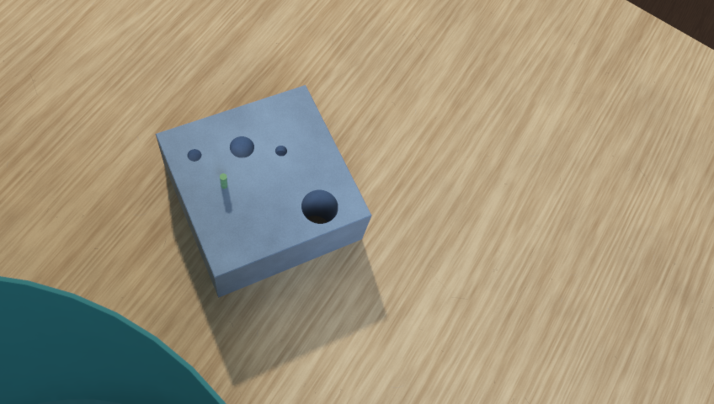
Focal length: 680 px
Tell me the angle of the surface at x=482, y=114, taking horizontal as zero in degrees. 0
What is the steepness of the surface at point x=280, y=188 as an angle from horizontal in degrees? 0
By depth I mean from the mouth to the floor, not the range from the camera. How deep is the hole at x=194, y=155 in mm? 5
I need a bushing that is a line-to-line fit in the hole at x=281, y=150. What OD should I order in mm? 8
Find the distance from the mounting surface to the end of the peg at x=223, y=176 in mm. 13
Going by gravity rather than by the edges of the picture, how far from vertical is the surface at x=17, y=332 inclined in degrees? 4
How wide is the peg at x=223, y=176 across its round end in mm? 4
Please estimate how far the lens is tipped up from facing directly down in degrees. 25
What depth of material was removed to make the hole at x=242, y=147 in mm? 9
